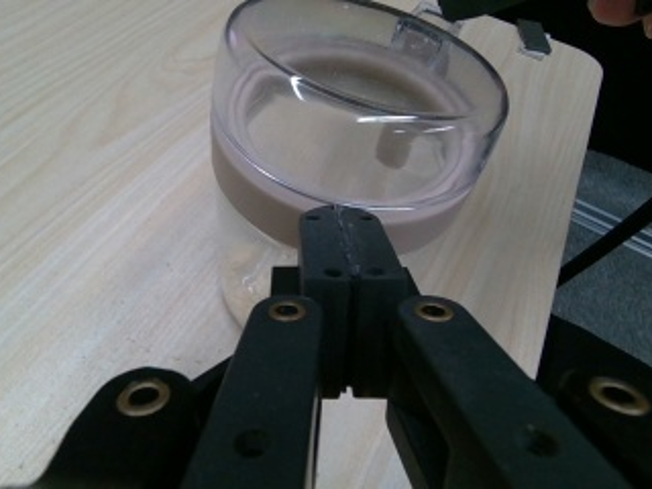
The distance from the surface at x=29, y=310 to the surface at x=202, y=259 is 0.07 metres.
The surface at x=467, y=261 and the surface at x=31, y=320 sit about 0.20 metres from each other.
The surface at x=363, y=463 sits 0.16 metres from the camera.
